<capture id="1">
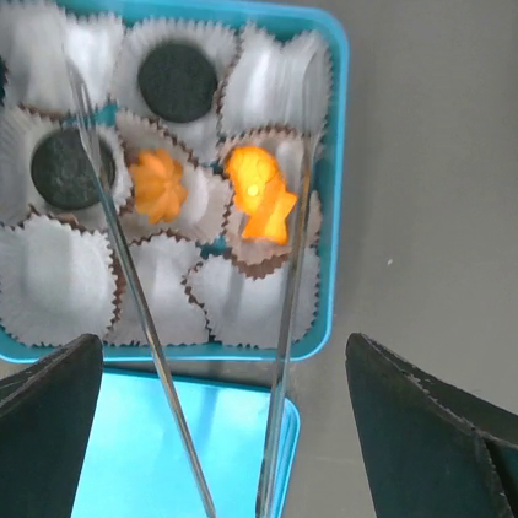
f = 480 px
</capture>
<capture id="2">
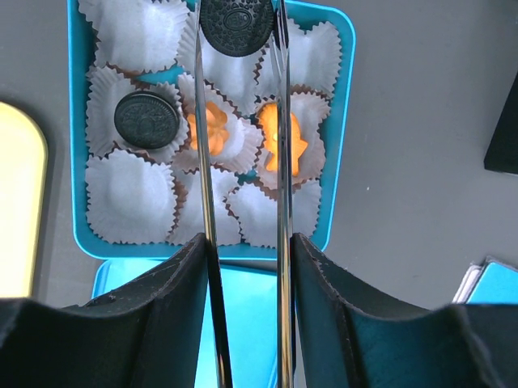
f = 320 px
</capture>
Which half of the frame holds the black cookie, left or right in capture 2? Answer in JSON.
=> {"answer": "left"}
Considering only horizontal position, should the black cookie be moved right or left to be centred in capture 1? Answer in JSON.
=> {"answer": "right"}
